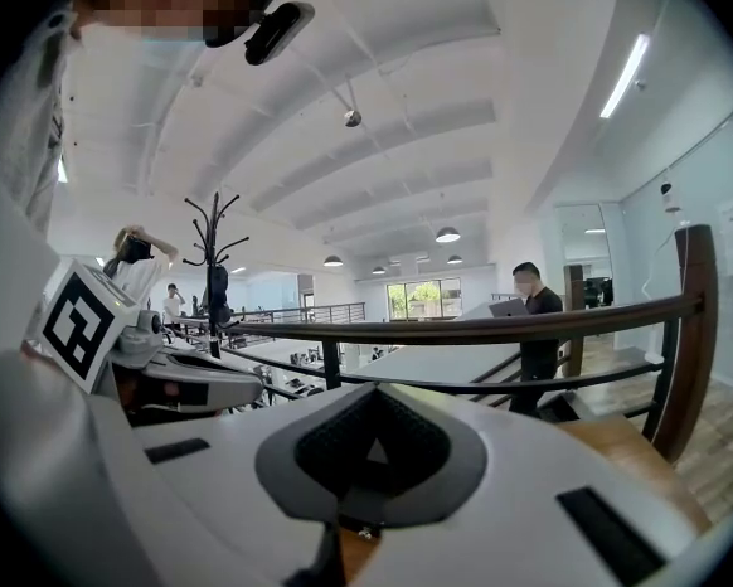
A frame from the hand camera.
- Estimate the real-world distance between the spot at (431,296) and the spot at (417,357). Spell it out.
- three hundred eighty-six centimetres
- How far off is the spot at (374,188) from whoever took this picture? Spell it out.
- four hundred seven centimetres
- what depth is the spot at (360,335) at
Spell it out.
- seventy centimetres
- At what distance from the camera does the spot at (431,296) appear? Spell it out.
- five hundred sixty-seven centimetres
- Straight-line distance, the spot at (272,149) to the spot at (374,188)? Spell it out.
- two hundred thirty centimetres
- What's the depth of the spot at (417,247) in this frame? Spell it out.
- six hundred eight centimetres
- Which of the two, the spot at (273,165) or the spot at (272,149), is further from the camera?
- the spot at (273,165)
